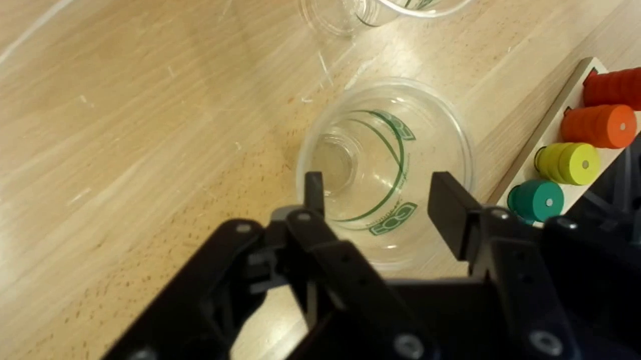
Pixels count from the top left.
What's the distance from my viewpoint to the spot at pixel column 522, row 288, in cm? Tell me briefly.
I'd say 8.2 cm.
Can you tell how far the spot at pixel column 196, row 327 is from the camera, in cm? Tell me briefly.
Around 7.7 cm.
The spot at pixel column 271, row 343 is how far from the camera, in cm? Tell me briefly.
Its depth is about 28.3 cm.
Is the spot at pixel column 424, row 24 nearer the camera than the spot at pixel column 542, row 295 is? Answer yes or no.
No.
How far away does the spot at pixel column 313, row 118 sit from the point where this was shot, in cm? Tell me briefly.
I'd say 28.6 cm.
